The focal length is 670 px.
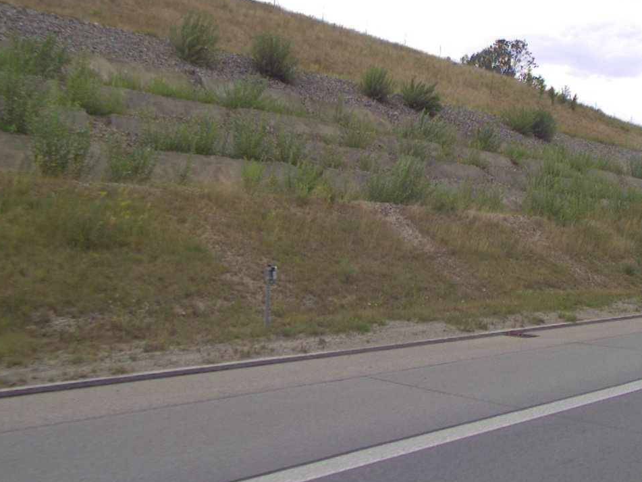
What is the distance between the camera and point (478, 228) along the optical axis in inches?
775

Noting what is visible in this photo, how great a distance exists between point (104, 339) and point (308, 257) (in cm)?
554

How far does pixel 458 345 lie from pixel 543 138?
3962 cm

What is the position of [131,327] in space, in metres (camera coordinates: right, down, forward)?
(-2.74, 1.21, 9.99)

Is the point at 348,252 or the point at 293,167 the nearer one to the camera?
the point at 348,252

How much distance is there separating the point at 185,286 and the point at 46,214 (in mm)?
2864

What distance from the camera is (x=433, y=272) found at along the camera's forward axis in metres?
15.8

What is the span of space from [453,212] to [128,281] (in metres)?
11.8

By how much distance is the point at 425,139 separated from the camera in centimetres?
2771

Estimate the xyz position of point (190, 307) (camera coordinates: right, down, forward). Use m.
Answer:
(-2.10, 1.04, 11.06)

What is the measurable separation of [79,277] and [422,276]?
7653mm

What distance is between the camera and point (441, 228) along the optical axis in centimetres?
1852

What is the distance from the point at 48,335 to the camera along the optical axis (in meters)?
9.40

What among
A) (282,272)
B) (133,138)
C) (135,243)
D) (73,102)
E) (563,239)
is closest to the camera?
(135,243)

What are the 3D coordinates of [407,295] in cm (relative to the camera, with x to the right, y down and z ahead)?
(187, 111, 1420)

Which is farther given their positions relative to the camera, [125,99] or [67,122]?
[125,99]

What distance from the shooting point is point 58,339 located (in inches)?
369

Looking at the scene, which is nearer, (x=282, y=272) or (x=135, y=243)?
(x=135, y=243)

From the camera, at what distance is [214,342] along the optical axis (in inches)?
387

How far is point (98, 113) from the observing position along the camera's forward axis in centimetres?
2035

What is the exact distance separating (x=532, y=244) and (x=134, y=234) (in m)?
12.5

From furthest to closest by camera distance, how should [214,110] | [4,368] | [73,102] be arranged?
[214,110], [73,102], [4,368]

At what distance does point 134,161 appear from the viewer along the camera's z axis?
54.2 ft
